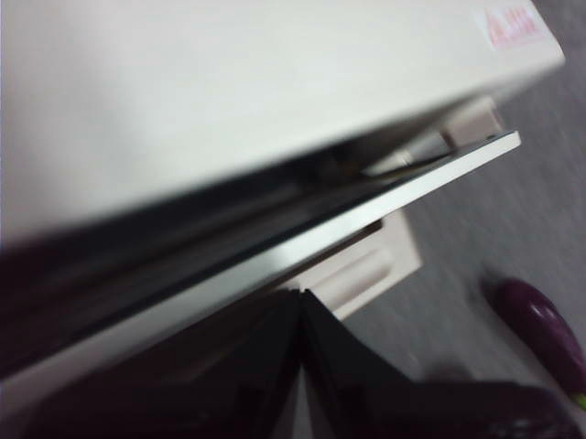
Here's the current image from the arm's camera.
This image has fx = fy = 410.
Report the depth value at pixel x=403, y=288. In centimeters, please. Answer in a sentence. The estimated depth of pixel x=403, y=288 from the camera is 38.6 centimeters.
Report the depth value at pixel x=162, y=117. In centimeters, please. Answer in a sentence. The estimated depth of pixel x=162, y=117 from the camera is 11.1 centimeters.
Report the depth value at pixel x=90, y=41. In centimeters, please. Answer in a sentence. The estimated depth of pixel x=90, y=41 from the camera is 11.0 centimeters.
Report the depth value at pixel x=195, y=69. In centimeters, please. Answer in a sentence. The estimated depth of pixel x=195, y=69 from the camera is 12.0 centimeters.
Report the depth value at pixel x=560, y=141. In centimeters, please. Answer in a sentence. The estimated depth of pixel x=560, y=141 from the camera is 56.9 centimeters.
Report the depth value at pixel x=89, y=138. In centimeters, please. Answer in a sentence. The estimated depth of pixel x=89, y=138 from the camera is 10.2 centimeters.
